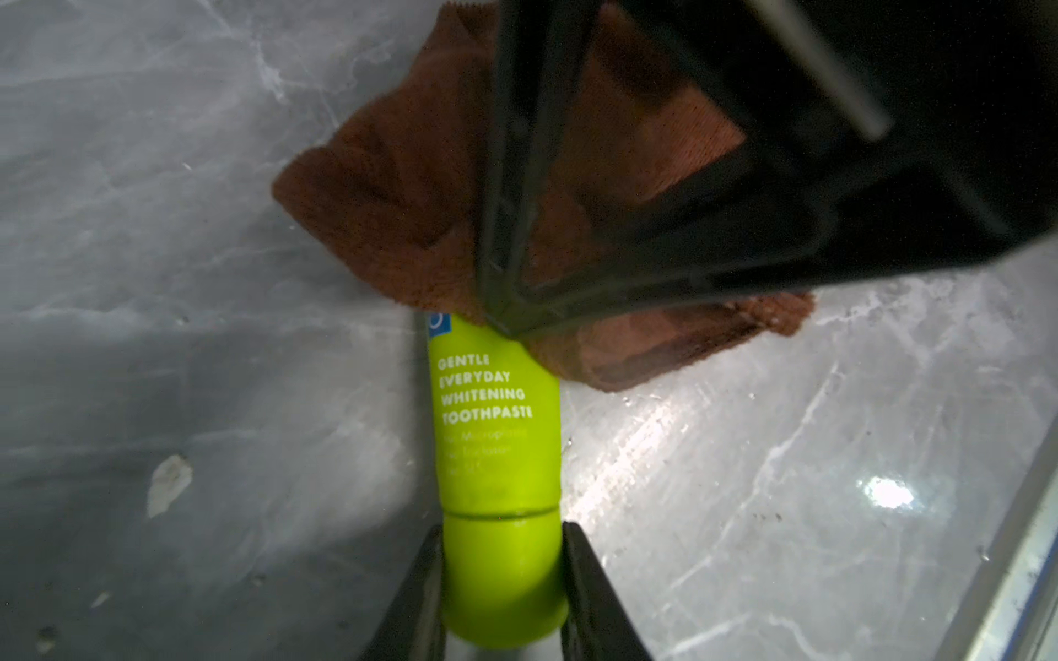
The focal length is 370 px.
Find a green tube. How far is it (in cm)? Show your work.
Location: (497, 428)
Edges: (438, 482), (559, 476)
Size in the image = sqrt((559 - 438)**2 + (482 - 476)**2) = 121 px
Actual size ~ 2.9 cm
Distance = focal length * actual size / size in the image = 370 * 2.9 / 121 = 8.9 cm
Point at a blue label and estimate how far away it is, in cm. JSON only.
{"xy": [438, 324], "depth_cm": 9.4}
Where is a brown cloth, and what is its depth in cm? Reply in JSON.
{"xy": [383, 191], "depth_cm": 9.3}
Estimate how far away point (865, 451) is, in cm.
12.7
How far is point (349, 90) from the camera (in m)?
0.12
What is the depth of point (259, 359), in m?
0.10
